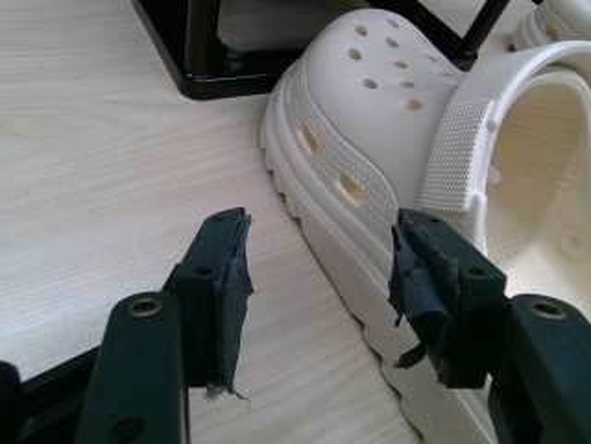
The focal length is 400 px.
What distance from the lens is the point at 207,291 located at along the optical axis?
2.90 inches

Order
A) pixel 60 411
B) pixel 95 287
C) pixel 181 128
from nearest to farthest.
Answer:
pixel 60 411
pixel 95 287
pixel 181 128

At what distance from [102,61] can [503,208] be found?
9.47 inches

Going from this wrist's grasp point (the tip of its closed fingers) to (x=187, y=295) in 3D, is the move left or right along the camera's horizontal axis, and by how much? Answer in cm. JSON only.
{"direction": "left", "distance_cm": 2.8}

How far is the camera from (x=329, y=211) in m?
0.180

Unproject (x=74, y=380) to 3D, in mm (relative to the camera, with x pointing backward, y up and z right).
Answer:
(-65, -26, -37)

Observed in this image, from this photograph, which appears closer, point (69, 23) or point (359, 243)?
point (359, 243)

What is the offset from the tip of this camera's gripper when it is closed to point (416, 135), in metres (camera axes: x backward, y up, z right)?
(-0.042, 0.041, 0.039)

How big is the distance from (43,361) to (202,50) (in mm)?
172

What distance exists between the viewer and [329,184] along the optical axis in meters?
0.180

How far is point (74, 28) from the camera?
25.2 centimetres

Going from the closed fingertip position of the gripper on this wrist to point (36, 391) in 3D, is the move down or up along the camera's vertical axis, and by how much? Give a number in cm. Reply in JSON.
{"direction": "down", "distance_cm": 1.9}

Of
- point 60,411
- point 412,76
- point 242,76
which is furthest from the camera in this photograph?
point 242,76

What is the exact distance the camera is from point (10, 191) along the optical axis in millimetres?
173

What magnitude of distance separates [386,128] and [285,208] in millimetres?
69

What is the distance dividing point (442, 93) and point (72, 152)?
0.173 metres

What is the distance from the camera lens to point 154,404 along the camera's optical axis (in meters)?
0.051

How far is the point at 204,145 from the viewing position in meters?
0.221

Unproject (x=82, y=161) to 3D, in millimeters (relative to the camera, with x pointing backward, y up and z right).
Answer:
(-192, 29, -104)

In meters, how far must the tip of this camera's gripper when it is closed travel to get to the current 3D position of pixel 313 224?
0.075

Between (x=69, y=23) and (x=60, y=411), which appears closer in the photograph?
(x=60, y=411)

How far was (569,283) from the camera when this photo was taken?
0.181 metres

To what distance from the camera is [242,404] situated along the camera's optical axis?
0.147 meters

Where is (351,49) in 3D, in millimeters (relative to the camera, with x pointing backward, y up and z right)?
(-192, 83, 27)

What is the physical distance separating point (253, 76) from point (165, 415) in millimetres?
231

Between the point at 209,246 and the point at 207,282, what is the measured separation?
1.3cm

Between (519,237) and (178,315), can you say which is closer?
(178,315)
